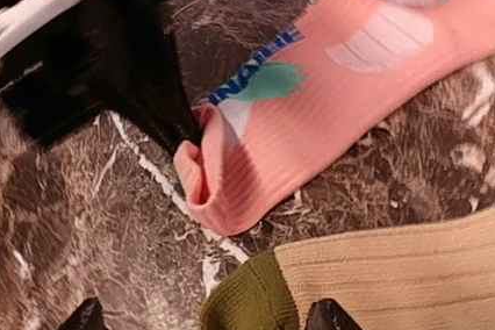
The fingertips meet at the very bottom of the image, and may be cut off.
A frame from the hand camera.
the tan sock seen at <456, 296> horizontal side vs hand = right
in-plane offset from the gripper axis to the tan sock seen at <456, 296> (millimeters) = right by 90, then down by 22
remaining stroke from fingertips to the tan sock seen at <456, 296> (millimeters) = 15
